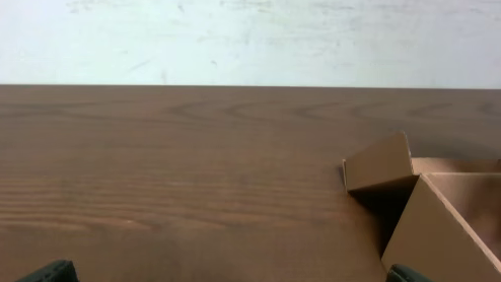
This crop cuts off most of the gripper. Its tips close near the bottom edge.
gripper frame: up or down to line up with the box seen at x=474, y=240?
It's down.
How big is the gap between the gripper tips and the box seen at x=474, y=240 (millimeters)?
Something like 177 mm.
